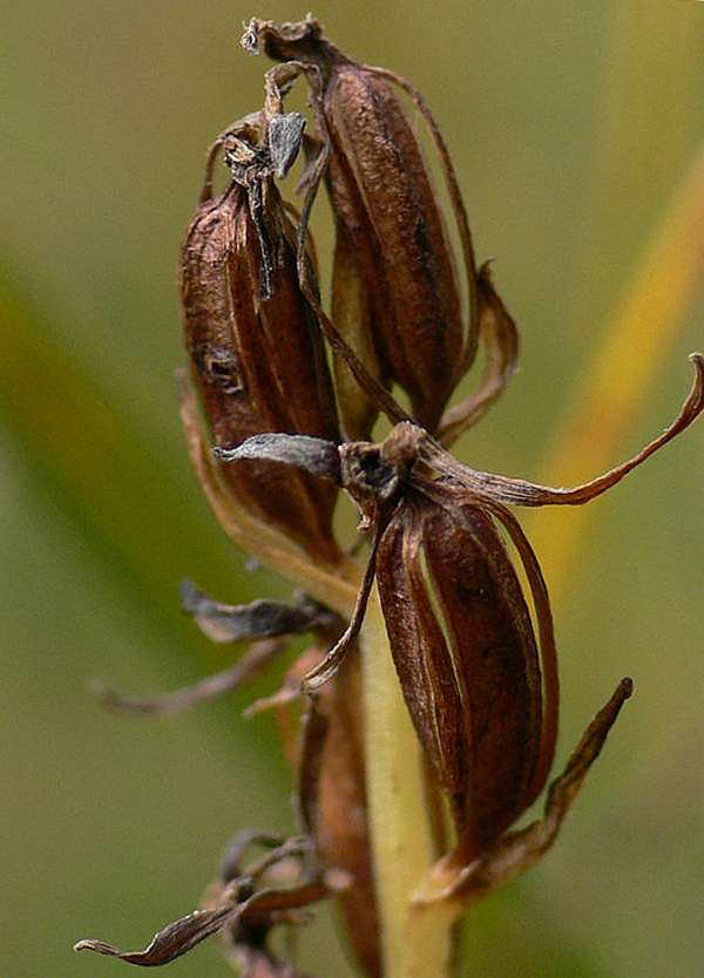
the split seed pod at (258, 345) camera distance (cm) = 7.5
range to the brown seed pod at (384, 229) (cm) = 7.6
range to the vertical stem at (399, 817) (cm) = 8.0
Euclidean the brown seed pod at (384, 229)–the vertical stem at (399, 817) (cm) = 2.0
